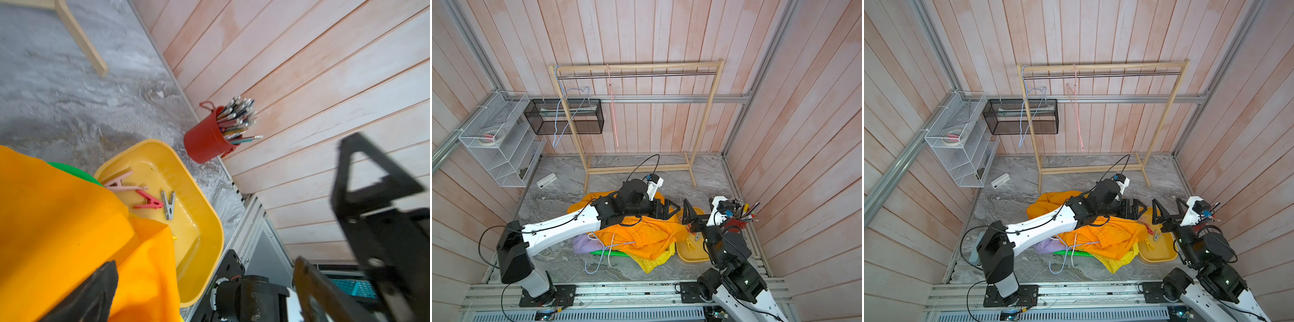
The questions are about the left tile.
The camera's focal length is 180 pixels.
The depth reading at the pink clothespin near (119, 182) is 29 centimeters.
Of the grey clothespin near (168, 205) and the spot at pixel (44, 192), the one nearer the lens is the spot at pixel (44, 192).
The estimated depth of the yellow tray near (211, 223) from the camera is 37 centimeters.
